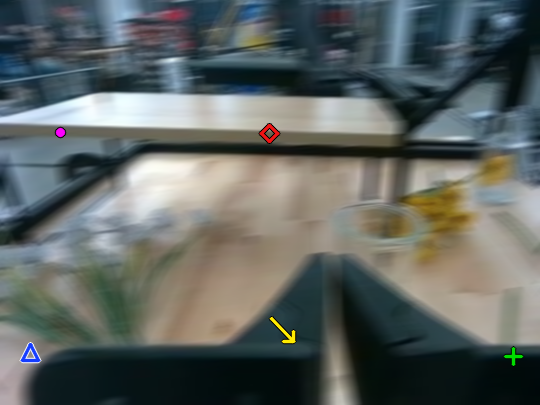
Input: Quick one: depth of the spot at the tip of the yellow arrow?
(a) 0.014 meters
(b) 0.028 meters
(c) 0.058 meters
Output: c
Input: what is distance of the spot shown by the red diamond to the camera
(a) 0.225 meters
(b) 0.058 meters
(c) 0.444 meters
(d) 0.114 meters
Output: c
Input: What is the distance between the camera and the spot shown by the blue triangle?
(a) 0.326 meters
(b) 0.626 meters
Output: a
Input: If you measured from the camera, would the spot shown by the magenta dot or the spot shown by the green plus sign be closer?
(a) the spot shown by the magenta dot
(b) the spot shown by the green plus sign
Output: b
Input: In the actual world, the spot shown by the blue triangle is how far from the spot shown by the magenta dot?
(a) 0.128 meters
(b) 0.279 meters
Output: b
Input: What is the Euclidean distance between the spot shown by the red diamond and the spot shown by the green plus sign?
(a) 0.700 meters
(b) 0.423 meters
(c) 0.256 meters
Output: b
